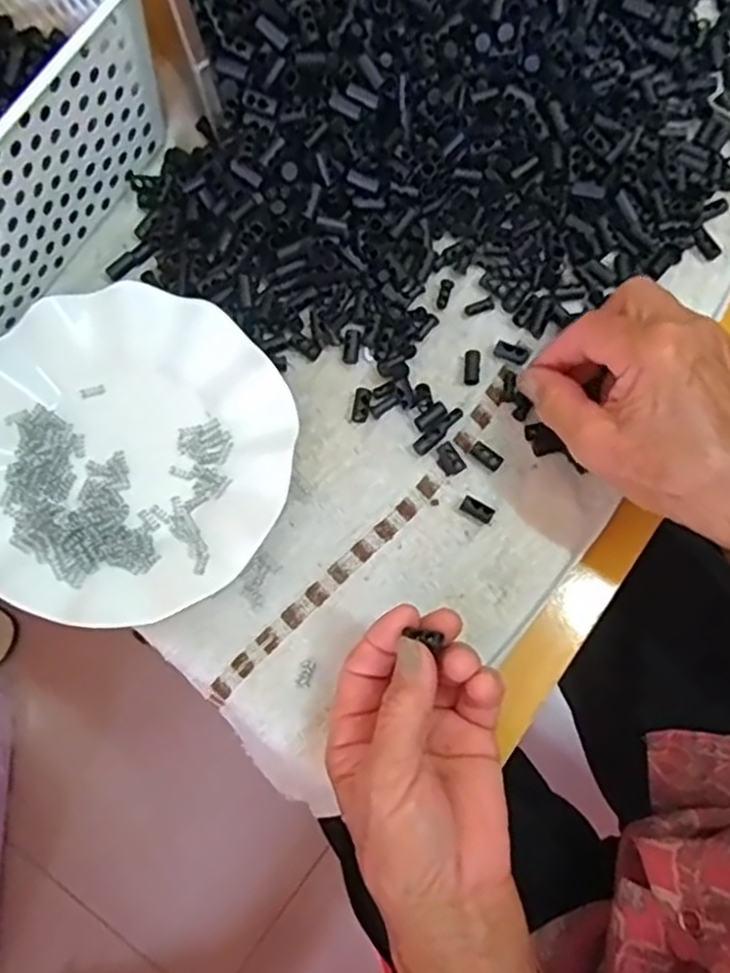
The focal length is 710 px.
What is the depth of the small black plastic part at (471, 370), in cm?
40.5
